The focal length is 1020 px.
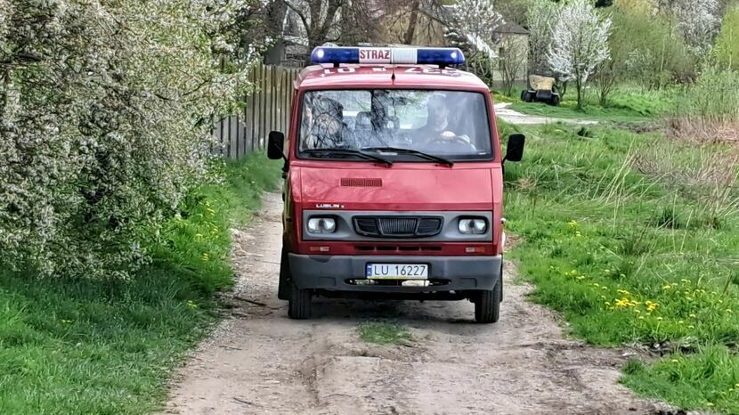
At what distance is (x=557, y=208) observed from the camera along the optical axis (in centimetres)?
1683

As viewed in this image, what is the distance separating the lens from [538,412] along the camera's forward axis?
21.2ft

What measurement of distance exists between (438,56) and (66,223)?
419 centimetres

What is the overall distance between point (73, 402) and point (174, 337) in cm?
241

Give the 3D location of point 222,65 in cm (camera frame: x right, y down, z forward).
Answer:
(-229, -221, 1588)

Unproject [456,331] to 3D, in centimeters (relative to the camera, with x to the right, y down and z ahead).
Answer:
(77, 111, 909)

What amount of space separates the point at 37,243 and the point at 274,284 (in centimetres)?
430

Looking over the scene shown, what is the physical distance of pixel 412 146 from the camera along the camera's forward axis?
9.15 m

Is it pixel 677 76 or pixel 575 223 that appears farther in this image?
pixel 677 76

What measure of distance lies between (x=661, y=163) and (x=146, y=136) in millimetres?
14104

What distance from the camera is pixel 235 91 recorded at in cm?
1000

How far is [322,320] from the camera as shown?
9.26 metres

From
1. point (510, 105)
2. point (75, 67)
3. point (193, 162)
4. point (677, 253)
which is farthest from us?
point (510, 105)

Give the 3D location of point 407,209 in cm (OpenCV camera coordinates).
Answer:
(32, 2, 865)

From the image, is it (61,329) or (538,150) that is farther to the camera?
(538,150)

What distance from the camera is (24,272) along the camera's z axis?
320 inches

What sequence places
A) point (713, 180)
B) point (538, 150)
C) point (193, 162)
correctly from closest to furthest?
point (193, 162) → point (713, 180) → point (538, 150)

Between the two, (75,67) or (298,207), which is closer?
(75,67)

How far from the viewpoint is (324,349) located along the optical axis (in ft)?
26.0

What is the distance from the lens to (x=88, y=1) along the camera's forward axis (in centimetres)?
707

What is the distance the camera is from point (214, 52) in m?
11.0

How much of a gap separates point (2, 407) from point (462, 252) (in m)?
4.35

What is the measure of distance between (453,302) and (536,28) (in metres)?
57.5
